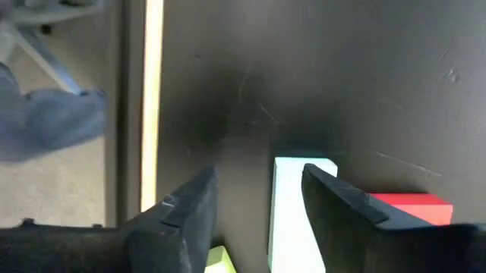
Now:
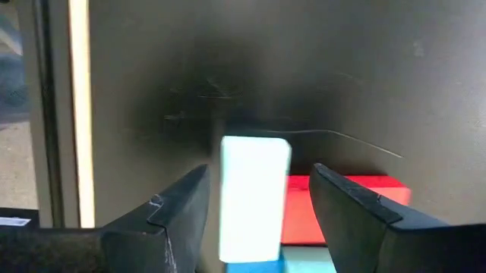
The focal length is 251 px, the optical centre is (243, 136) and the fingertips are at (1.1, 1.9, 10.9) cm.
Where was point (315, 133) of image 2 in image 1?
[356, 153]
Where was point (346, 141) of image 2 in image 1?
[384, 160]
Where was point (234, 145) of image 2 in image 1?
[284, 164]
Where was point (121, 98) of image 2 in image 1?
[184, 124]
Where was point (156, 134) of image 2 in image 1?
[214, 154]
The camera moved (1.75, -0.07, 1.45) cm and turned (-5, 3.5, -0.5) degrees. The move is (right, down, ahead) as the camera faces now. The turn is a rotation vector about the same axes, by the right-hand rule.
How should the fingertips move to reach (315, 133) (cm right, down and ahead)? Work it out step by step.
Same point in image 1: (356, 153)
Lens distortion: small
With the camera's turn undone = (356, 153) rotated by (5, -3.5, 0.5) degrees = (338, 132)
Shift in x = 338 - 315 = 23 px
Pixels from centre = 338 - 243 = 95 px
Depth = (focal length × move right - pixels from centre × move ahead) / shift = (251 × 1.75 - 95 × 1.45) / 23 = (439.25 - 137.75) / 23 = 301.5 / 23 = 13.1 cm
Right of the camera = (x - centre x) × depth / focal length = (315 - 243) × 13.1 / 251 = 3.8 cm
Down from the camera = (y - centre y) × depth / focal length = (133 - 136) × 13.1 / 251 = -0.2 cm
From the fingertips = (right, down, depth) - fingertips = (3.8, -0.2, 13.1) - (1.1, 1.9, 10.9) = (2.7, -2.1, 2.2) cm
Between the fingers? no
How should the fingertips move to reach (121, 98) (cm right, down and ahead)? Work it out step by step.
Same point in image 1: (184, 124)
Lens distortion: small
With the camera's turn undone = (184, 124) rotated by (5, -3.5, 0.5) degrees = (167, 101)
Shift in x = 167 - 121 = 46 px
Pixels from centre = 167 - 243 = -76 px
Depth = (focal length × move right - pixels from centre × move ahead) / shift = (251 × 1.75 - (-76) × 1.45) / 46 = (439.25 - (-110.2)) / 46 = 549.45 / 46 = 11.9 cm
Right of the camera = (x - centre x) × depth / focal length = (121 - 243) × 11.9 / 251 = -5.8 cm
Down from the camera = (y - centre y) × depth / focal length = (98 - 136) × 11.9 / 251 = -1.8 cm
From the fingertips = (right, down, depth) - fingertips = (-5.8, -1.8, 11.9) - (1.1, 1.9, 10.9) = (-6.9, -3.7, 1.0) cm
Between the fingers? no
